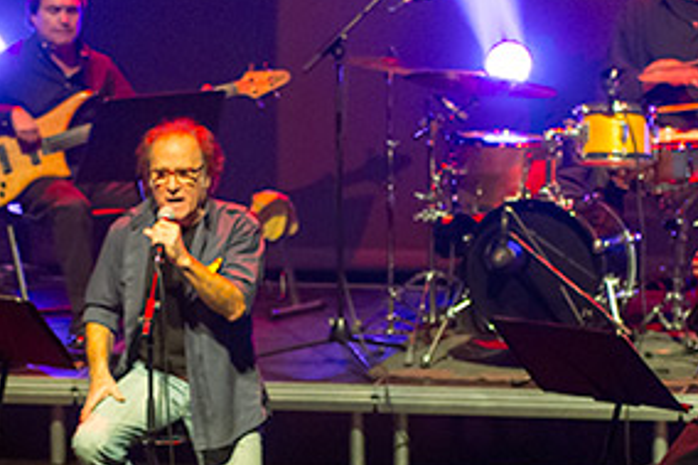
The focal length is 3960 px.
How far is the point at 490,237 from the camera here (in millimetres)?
17379

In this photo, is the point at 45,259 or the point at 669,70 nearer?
the point at 669,70

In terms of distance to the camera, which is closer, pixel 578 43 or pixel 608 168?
pixel 608 168

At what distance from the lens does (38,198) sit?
18.3 m

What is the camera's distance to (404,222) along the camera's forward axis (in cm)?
2430

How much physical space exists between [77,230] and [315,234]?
6781mm

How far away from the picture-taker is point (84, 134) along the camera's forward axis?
1838cm

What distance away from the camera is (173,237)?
10.4 m

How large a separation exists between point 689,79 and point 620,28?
47.6 inches

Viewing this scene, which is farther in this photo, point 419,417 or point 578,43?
point 578,43

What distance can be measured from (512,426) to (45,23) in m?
2.90

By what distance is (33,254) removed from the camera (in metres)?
23.4

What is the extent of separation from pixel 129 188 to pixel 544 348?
8623mm

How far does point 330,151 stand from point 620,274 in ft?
22.7

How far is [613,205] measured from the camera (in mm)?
19262

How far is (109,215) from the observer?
18.6 meters

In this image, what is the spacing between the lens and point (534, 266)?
17337 mm

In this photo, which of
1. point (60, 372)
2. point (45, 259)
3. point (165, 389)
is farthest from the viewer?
point (45, 259)

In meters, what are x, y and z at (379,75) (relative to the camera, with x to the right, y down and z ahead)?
(0.18, -0.94, 23.81)

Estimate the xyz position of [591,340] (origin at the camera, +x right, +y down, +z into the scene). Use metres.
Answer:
(0.59, 0.27, 9.74)

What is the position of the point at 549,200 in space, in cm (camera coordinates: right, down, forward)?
(88, -14, 1741)

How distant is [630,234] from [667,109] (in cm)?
58

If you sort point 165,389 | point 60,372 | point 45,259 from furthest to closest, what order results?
1. point 45,259
2. point 60,372
3. point 165,389
